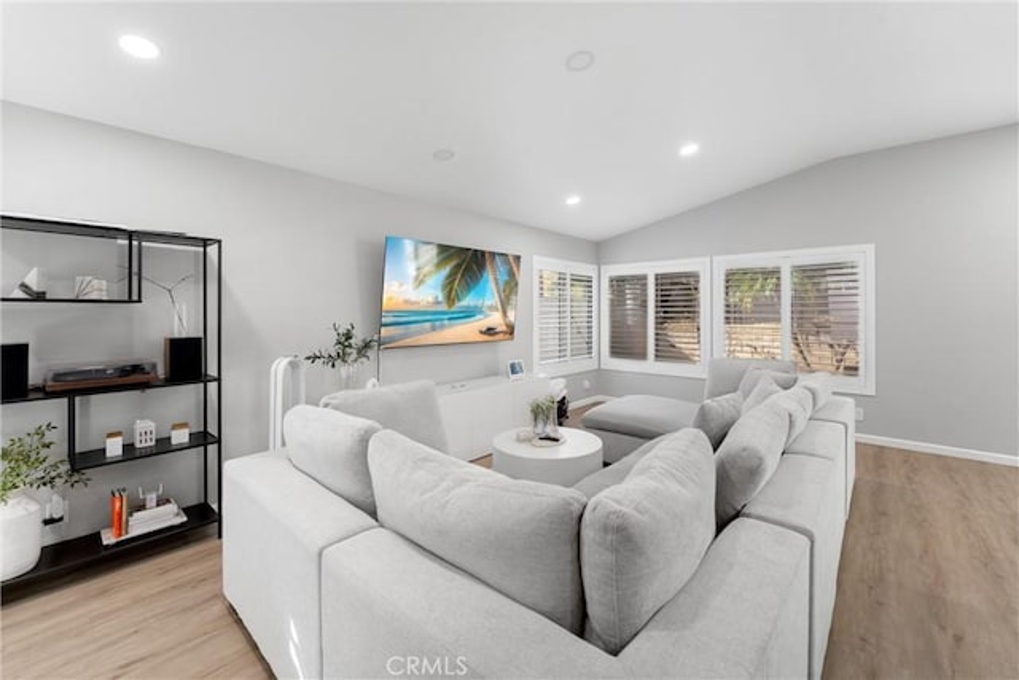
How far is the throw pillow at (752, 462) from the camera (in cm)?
138.3
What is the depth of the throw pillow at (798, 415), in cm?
205.8
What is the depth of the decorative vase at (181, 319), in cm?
273.2
